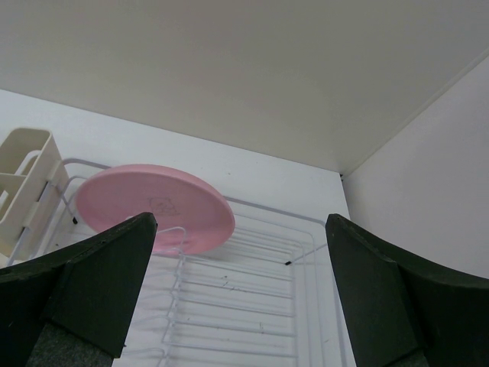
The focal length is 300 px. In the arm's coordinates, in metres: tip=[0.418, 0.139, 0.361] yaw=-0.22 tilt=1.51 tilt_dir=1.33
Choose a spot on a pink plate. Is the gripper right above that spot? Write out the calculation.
Pink plate: pixel (153, 205)
Going straight down, the gripper lands at: (159, 333)
Error right in the picture ≈ -0.043 m
Error up in the picture ≈ 0.123 m
Picture right, in the arm's axes = (cos(yaw), sin(yaw)) = (cos(-0.22), sin(-0.22)) = (0.976, -0.218)
Picture up, in the arm's axes = (-sin(yaw), cos(yaw)) = (0.218, 0.976)
Move = error right × picture right + error up × picture up = -0.043 × (0.976, -0.218) + 0.123 × (0.218, 0.976) = (-0.015, 0.129) m
New position = tip + move = (0.418, 0.139) + (-0.015, 0.129) = (0.403, 0.268) m
Length of the move = √((-0.015)² + 0.129²) = 0.130 m
Lined up (within 0.02 m)? 0.130 ≥ 0.02, so no
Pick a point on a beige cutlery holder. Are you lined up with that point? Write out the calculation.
Beige cutlery holder: pixel (23, 184)
Going straight down, the gripper lands at: (159, 333)
Error right in the picture ≈ -0.174 m
Error up in the picture ≈ 0.104 m
Picture right, in the arm's axes = (cos(yaw), sin(yaw)) = (cos(-0.22), sin(-0.22)) = (0.976, -0.218)
Picture up, in the arm's axes = (-sin(yaw), cos(yaw)) = (0.218, 0.976)
Move = error right × picture right + error up × picture up = -0.174 × (0.976, -0.218) + 0.104 × (0.218, 0.976) = (-0.147, 0.139) m
New position = tip + move = (0.418, 0.139) + (-0.147, 0.139) = (0.271, 0.278) m
Length of the move = √((-0.147)² + 0.139²) = 0.202 m
Lined up (within 0.02 m)? 0.202 ≥ 0.02, so no
